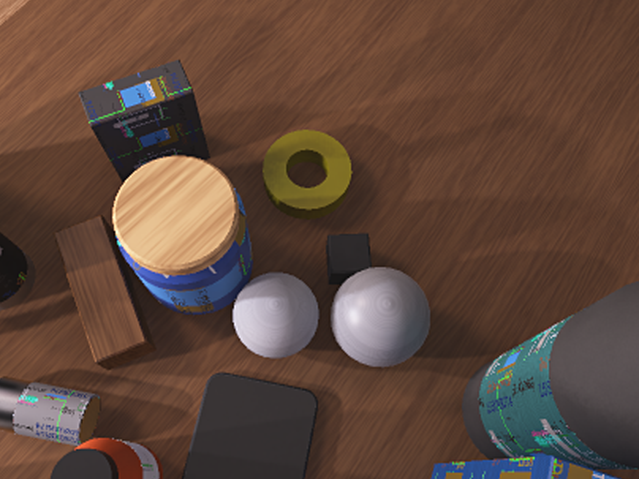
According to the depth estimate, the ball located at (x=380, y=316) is thirty-seven centimetres from the camera.
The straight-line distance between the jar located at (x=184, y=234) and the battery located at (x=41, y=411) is fifteen centimetres.
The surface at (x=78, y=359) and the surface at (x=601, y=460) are thirty-three centimetres apart.
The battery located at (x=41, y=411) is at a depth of thirty-seven centimetres.
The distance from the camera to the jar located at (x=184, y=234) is thirty-five centimetres.
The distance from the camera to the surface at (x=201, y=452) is thirty-nine centimetres.
